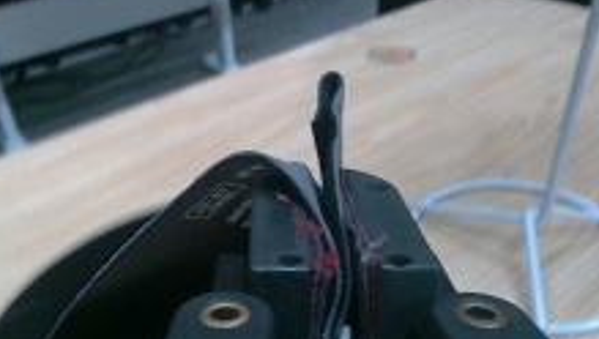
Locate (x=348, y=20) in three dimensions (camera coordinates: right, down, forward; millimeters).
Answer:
(195, -602, 2466)

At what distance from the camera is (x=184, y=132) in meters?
0.503

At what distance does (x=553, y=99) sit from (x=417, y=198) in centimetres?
19.6

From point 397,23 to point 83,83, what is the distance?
5.330 feet

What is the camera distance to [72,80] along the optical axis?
6.875ft

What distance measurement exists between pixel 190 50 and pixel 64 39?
2.058 feet

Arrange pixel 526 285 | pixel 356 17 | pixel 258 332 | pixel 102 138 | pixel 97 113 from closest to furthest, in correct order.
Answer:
pixel 258 332, pixel 526 285, pixel 102 138, pixel 97 113, pixel 356 17

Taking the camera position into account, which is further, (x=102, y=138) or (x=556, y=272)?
(x=102, y=138)

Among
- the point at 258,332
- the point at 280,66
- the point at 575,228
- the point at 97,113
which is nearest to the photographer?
the point at 258,332

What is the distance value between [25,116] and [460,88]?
1.678m

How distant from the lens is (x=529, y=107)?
0.516 meters

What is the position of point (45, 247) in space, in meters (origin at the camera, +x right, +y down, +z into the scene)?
(-0.169, 0.052, 0.381)

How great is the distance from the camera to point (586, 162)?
0.441 m

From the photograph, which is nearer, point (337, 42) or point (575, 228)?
point (575, 228)

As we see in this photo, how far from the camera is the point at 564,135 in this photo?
31.4cm

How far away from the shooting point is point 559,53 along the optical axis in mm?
608

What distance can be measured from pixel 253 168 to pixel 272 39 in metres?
2.279

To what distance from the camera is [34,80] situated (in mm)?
2106

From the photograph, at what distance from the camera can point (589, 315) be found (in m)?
0.318

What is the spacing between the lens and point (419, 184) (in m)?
0.426

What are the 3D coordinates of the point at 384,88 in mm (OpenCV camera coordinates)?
(77, -74, 559)

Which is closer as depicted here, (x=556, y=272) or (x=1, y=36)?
(x=556, y=272)

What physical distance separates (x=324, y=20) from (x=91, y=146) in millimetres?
2088
